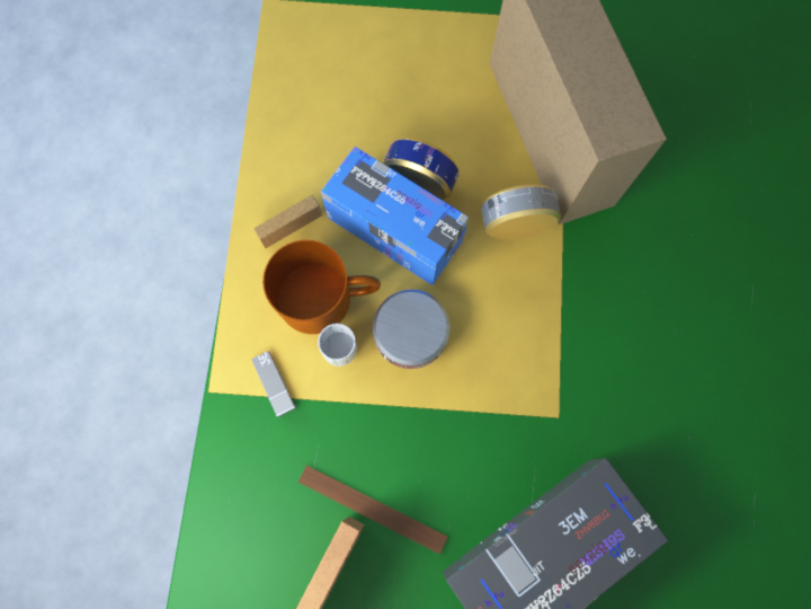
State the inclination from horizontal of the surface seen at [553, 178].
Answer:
Approximately 90°.
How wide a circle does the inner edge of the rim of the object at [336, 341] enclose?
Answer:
Approximately 3.8cm.
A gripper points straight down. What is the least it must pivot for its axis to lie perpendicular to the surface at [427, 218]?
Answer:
Approximately 0°.
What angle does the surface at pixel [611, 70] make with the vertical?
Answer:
Approximately 90°.
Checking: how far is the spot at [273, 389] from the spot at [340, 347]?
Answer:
Approximately 8.7cm.
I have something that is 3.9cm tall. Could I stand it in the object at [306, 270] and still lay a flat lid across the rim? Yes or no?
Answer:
Yes.
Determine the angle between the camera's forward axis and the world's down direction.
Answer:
Approximately 14°.
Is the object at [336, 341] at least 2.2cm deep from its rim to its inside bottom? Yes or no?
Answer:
Yes.
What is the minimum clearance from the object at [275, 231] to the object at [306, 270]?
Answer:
Approximately 3.9cm.
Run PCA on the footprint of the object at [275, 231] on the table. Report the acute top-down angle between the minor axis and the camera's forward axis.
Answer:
Approximately 32°.
